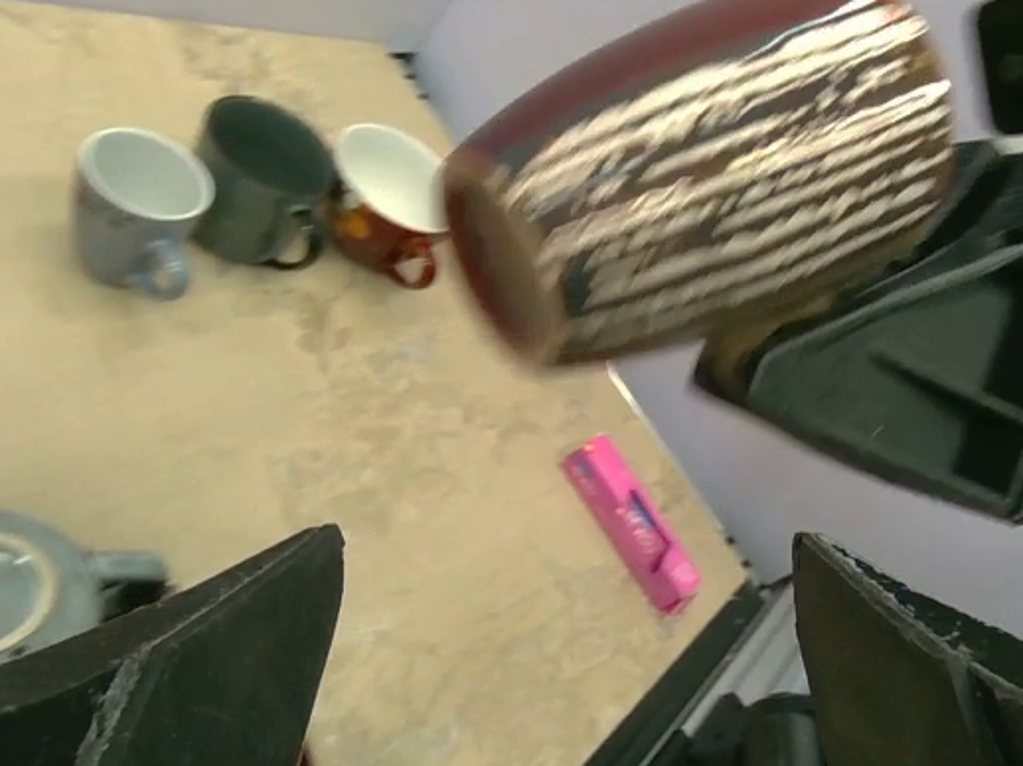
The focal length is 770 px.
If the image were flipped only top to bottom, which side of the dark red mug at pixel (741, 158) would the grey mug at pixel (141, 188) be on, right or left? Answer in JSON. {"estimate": "left"}
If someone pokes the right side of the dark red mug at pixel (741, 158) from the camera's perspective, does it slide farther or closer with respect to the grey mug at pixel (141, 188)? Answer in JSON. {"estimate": "closer"}
